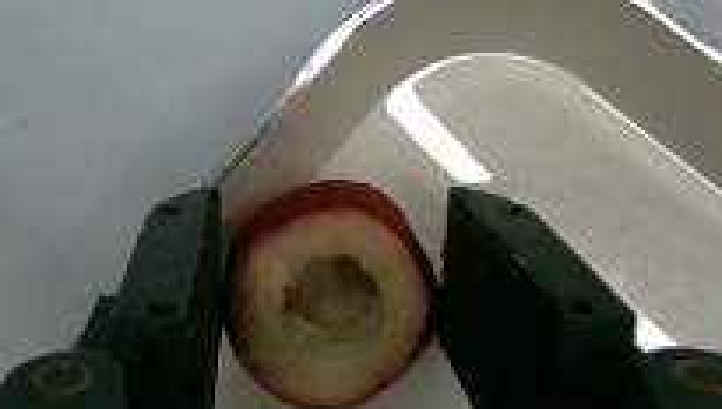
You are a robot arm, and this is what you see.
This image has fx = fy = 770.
depth of the cored fruit seen at 332,290 (cm): 9
closer: the surface at 382,371 or the surface at 5,301: surface at 382,371
camera range to the surface at 716,336 (cm): 12
the surface at 716,336 ↔ the cored fruit seen at 332,290 distance (cm): 6
farther from camera (the surface at 396,61 vs the surface at 156,283): surface at 396,61
the surface at 361,61 z-depth (cm): 11
